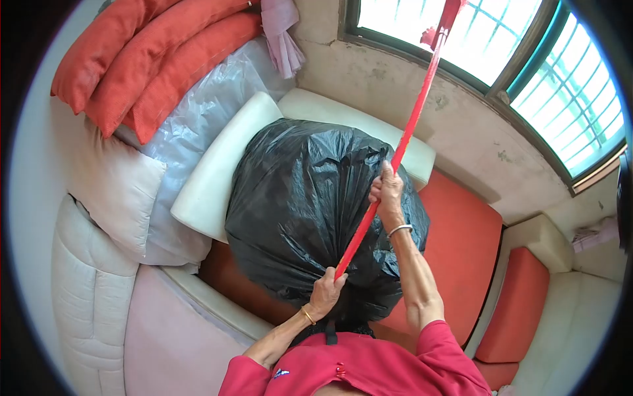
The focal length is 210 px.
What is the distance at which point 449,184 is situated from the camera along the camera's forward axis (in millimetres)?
923

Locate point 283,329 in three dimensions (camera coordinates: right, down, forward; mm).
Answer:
(-86, 284, 387)

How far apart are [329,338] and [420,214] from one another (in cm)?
48.1

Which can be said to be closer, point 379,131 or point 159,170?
point 159,170

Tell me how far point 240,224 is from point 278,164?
26.3 centimetres

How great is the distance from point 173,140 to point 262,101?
1.392 feet

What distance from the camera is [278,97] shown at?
37.38 inches

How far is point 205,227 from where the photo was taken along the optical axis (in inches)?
27.26

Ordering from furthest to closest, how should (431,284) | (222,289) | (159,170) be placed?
(222,289), (159,170), (431,284)

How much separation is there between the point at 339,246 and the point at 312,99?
0.729 m

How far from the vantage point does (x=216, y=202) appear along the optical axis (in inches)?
28.54

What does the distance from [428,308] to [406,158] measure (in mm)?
790

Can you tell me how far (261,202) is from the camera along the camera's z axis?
2.218ft

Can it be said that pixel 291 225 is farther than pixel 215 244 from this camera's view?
No

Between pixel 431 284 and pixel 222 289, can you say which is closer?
pixel 431 284

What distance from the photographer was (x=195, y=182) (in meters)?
0.678

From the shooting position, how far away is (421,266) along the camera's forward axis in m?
0.348

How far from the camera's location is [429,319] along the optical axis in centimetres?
26.8

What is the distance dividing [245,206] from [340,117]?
578mm

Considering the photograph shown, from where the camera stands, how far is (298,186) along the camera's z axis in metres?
0.653

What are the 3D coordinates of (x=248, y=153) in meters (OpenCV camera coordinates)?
(-0.296, -0.196, 0.770)

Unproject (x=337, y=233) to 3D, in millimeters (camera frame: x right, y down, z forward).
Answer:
(50, 102, 655)

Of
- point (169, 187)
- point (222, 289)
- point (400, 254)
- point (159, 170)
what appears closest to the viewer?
point (400, 254)
